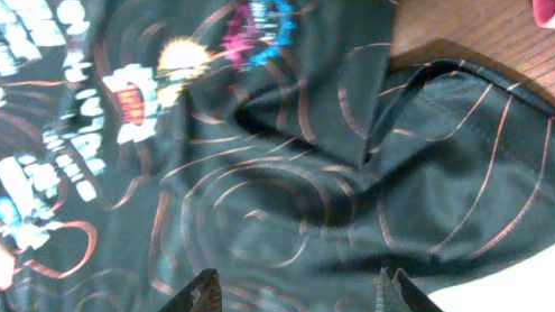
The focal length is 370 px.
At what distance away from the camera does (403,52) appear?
156 millimetres

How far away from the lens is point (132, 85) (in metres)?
0.23

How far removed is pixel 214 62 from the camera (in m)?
0.20

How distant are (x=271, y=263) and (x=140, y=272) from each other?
0.11 m

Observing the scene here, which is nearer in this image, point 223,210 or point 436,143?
point 436,143

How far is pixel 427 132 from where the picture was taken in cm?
16.0

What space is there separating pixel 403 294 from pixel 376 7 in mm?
124

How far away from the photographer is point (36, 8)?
0.24 meters

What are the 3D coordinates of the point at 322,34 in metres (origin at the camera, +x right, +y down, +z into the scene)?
(0.021, -0.056, 0.168)

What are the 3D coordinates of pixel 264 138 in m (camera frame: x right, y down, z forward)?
(-0.007, -0.009, 0.196)

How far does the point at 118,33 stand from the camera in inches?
8.60

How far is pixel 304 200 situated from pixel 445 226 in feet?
0.23

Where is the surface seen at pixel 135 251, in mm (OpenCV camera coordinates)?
(-102, 69, 267)

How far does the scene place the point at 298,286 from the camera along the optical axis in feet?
0.70

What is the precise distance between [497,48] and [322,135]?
0.08m

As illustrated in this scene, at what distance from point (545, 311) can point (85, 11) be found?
0.29m

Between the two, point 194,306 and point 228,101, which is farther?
point 228,101

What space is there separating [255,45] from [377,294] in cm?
14.6

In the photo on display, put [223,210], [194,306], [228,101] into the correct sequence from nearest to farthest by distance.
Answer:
1. [194,306]
2. [228,101]
3. [223,210]

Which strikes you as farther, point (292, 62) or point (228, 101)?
point (228, 101)

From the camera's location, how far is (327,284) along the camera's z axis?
205 millimetres

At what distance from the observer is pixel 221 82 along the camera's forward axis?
0.649 feet

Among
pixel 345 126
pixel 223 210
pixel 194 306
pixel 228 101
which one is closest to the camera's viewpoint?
pixel 194 306
